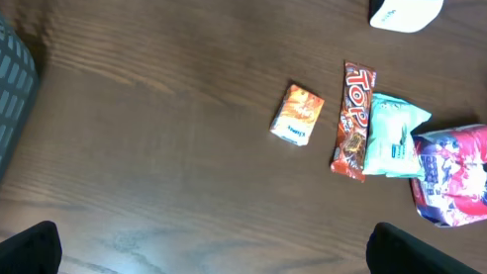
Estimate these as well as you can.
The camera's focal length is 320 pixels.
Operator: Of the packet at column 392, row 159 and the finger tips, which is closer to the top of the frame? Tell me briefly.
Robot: The packet at column 392, row 159 is closer to the top edge than the finger tips.
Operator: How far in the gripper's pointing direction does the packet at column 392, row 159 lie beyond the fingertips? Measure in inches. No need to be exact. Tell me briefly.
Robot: 12 inches ahead.
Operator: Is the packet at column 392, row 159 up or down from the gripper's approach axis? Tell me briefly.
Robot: Move the gripper down.
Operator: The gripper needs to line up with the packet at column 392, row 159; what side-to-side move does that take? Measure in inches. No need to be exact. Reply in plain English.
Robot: Roughly 10 inches to the right for the packet at column 392, row 159.
